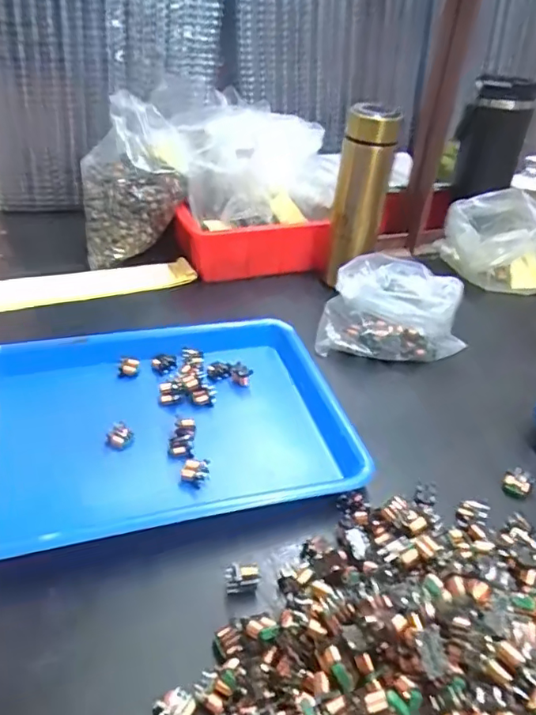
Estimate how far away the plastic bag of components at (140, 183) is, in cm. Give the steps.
Endpoints: (124, 90), (137, 256)
True span ≈ 22.8 cm
Apparent span = √((137 - 124)² + (256 - 90)²) = 167 px
Focal length ≈ 540 px
Depth = focal length · true span / apparent span = 540 · 22.8 / 167 = 73.7 cm
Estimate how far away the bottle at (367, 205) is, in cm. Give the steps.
Endpoints: (370, 103), (333, 287)
True span ≈ 24.2 cm
Apparent span = √((370 - 333)² + (287 - 103)²) = 188 px
Depth = focal length · true span / apparent span = 540 · 24.2 / 188 = 69.5 cm
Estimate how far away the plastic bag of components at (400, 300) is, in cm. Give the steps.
Endpoints: (314, 345), (466, 345)
True span ≈ 17.7 cm
Apparent span = 466 - 314 = 152 px
Depth = focal length · true span / apparent span = 540 · 17.7 / 152 = 62.9 cm
